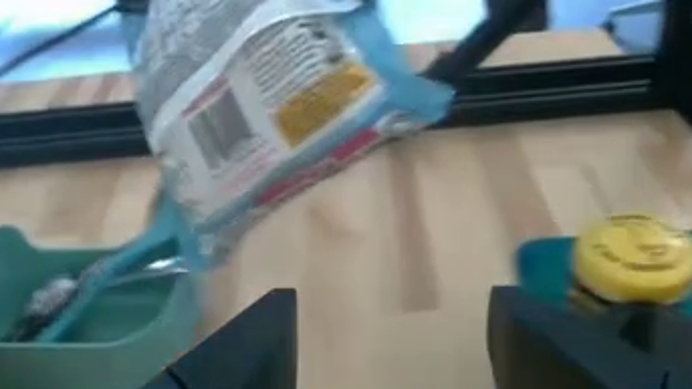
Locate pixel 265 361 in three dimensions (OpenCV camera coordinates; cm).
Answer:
(-1.0, 2.0, 7.7)

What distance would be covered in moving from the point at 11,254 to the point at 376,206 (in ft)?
0.836

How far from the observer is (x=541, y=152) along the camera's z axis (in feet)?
1.758

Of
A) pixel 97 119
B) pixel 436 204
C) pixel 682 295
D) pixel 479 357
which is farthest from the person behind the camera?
pixel 97 119

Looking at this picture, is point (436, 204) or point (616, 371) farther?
point (436, 204)

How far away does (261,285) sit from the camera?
1.438ft

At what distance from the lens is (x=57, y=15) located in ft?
11.181

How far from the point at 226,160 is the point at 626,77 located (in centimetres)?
47.0

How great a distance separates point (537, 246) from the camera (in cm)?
34.6

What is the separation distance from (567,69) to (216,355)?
1.919 ft

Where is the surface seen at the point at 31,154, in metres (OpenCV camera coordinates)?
(-0.287, -0.037, 0.594)

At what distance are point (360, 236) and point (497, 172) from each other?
0.421 ft

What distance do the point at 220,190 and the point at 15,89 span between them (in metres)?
0.600

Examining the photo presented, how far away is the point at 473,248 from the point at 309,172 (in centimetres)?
24.3

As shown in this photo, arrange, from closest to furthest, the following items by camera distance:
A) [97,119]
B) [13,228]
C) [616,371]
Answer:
1. [616,371]
2. [13,228]
3. [97,119]

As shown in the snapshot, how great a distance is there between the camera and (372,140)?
0.225m

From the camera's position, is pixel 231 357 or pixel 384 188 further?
pixel 384 188

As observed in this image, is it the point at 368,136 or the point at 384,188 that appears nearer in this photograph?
the point at 368,136

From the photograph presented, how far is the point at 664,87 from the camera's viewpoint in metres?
0.567

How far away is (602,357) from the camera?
7.8 cm

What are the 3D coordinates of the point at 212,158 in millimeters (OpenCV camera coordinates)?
(-51, -14, 249)

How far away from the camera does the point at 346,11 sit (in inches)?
8.92

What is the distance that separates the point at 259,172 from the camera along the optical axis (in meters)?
0.237
